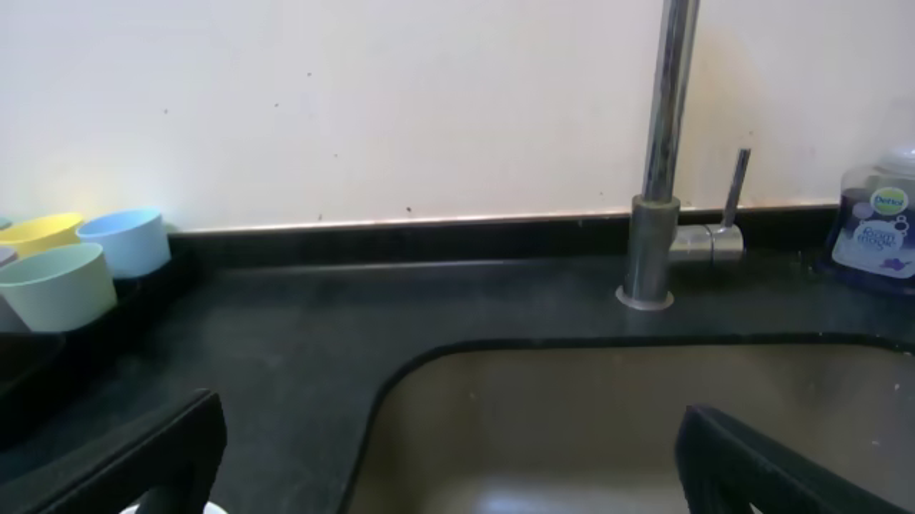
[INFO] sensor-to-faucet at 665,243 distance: 36.4 centimetres
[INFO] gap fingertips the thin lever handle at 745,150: 34.6 centimetres
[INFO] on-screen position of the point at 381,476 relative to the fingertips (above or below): below
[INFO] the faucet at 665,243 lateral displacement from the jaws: right: 15.9 centimetres
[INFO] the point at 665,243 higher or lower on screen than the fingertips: higher
